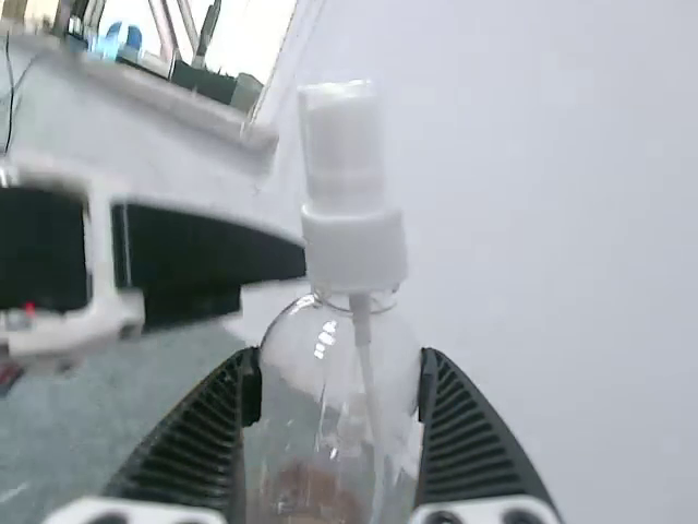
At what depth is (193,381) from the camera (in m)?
0.521

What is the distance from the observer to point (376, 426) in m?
0.118

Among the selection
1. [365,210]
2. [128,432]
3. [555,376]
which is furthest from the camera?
[555,376]

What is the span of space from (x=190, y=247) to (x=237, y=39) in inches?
34.04

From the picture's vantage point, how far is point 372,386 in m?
0.114

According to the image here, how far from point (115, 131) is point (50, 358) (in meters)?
0.941

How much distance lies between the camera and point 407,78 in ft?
1.976

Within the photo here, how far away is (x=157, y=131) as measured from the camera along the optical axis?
2.888 ft

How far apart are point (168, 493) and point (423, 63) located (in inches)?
23.58

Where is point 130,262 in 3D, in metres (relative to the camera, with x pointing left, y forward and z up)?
(0.057, 0.123, 0.000)

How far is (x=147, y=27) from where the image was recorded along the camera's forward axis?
1.008 metres

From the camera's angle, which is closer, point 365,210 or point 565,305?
point 365,210

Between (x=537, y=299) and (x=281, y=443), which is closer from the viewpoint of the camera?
(x=281, y=443)

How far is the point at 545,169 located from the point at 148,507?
1.694ft

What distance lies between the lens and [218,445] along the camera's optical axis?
0.091 metres

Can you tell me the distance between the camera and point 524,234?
0.524m

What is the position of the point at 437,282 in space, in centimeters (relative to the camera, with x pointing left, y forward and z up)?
(-9.0, 56.6, -2.2)

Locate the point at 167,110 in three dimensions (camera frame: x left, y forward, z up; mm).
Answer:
(337, 865, 267)

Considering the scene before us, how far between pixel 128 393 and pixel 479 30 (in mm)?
536

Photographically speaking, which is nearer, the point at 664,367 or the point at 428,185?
the point at 664,367

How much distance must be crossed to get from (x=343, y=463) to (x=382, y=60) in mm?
590

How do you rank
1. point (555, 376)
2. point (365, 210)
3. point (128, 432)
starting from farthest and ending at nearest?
point (555, 376), point (128, 432), point (365, 210)

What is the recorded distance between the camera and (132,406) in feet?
1.448
